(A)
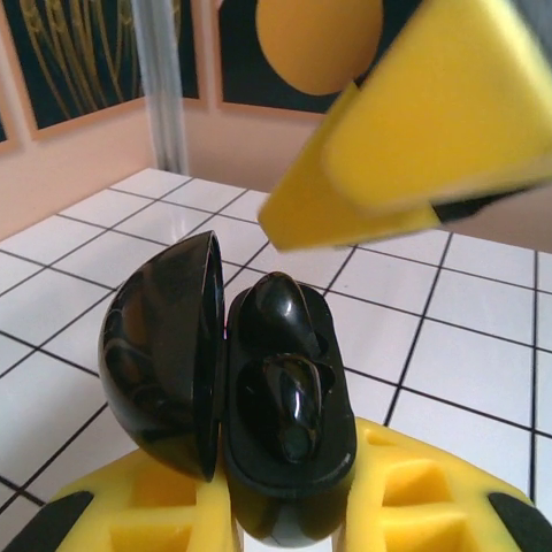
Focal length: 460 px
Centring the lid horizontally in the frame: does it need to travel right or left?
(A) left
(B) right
(B) right

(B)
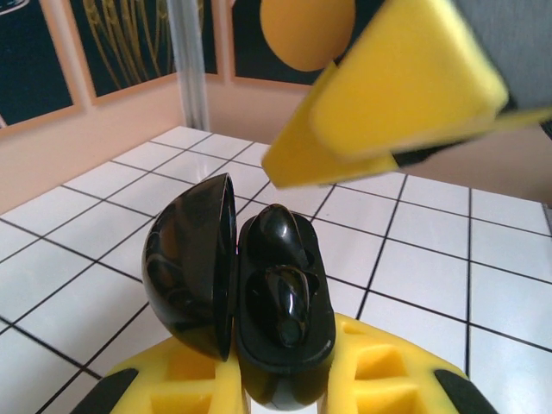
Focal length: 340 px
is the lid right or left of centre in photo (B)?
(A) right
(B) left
(B) left

